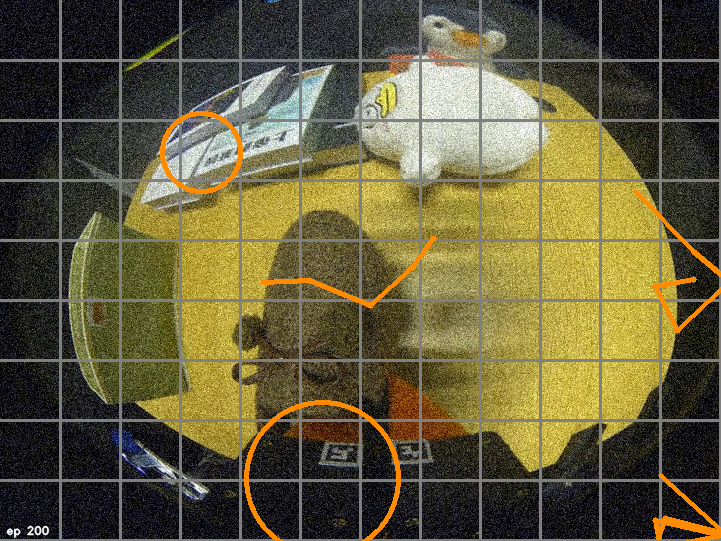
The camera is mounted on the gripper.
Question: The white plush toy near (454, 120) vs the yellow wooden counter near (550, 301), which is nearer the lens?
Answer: white plush toy

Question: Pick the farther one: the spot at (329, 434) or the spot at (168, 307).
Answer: spot at (168, 307)

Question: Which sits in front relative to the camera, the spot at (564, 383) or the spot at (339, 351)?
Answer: spot at (339, 351)

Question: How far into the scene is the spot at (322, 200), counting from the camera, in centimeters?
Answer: 28.3

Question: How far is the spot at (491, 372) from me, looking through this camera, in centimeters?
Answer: 18.9

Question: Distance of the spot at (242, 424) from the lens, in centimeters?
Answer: 24.2

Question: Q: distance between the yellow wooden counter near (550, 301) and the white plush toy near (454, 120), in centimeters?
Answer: 21.4

